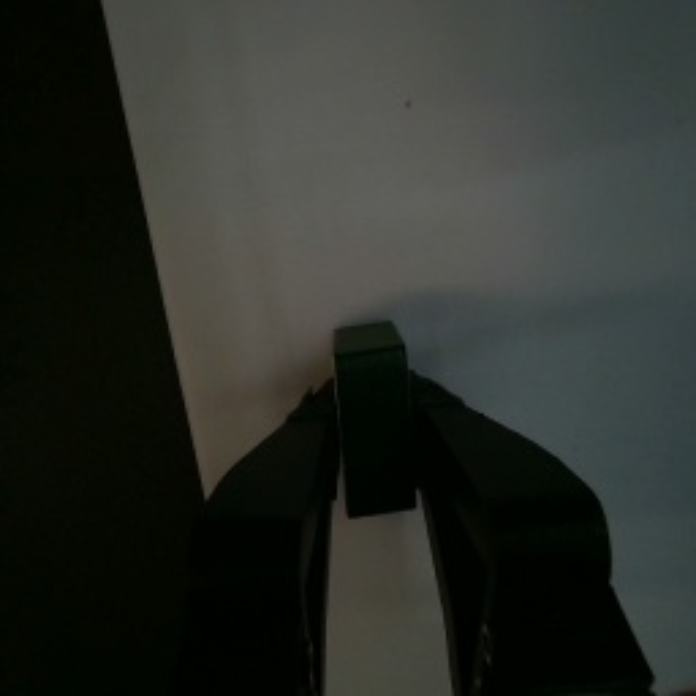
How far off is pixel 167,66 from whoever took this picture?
13.4 centimeters.
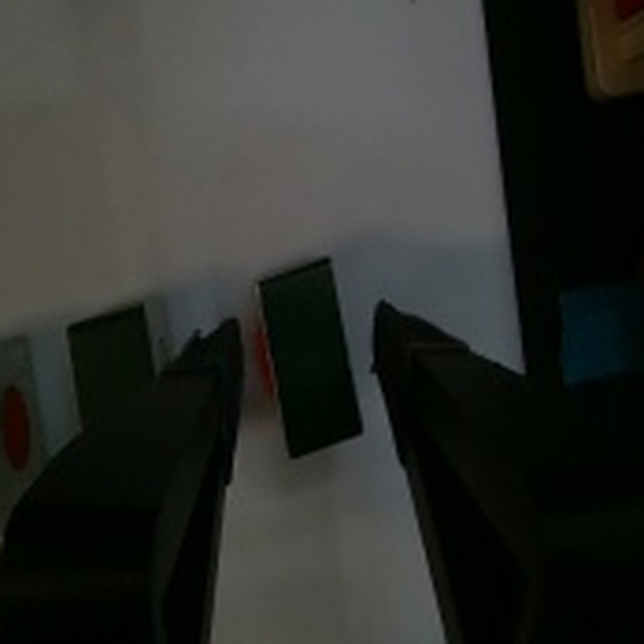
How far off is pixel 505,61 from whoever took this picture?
18.8 centimeters.
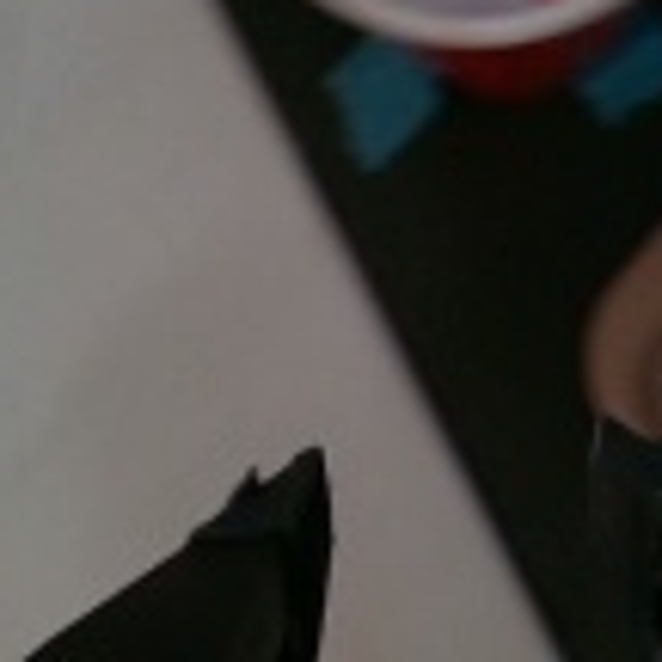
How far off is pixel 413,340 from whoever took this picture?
25.0 centimeters.
